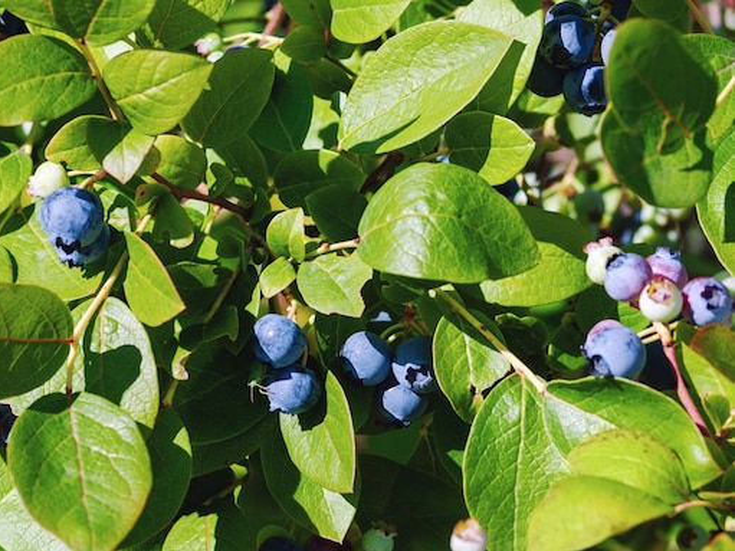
How far away from the viewer does the oval green leaf at x=445, y=228 sit? Use cm.
35.3 cm.
How wide should I open the fingers to get around the leaf stem at x=494, y=341? Use cm.
0.2 cm.
Can you estimate how wide the blueberry at x=72, y=217 actually is? Use cm.
1.5 cm.
